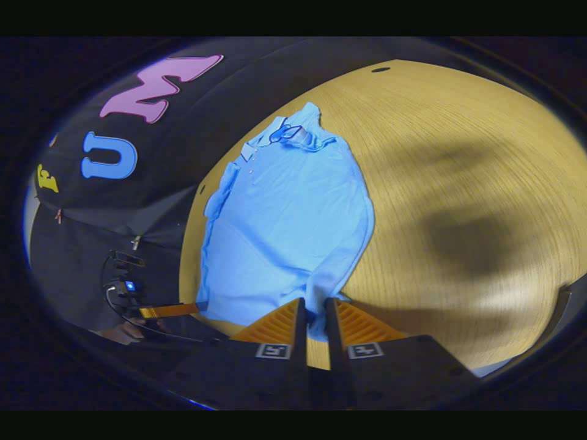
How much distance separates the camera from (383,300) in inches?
5.39

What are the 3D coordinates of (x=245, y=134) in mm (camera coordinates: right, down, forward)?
(-203, -392, 711)

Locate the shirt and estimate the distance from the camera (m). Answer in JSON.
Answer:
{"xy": [282, 226], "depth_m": 0.260}

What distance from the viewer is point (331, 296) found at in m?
0.159

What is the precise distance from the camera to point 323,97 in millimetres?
335

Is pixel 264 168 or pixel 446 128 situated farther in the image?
pixel 264 168

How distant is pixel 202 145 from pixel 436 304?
85.0cm

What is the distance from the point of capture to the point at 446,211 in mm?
120

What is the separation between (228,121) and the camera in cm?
61.7

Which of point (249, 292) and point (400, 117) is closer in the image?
point (400, 117)

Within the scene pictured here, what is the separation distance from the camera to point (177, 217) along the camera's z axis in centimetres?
95.6

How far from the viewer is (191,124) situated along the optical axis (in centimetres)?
56.8

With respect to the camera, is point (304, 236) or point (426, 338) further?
point (304, 236)

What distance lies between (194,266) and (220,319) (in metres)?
0.316

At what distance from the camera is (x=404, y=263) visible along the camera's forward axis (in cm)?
13.5

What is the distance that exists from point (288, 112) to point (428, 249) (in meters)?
0.491

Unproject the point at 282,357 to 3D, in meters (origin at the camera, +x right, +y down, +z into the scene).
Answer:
(-0.006, 0.062, 0.060)

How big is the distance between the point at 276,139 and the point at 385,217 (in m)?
0.250
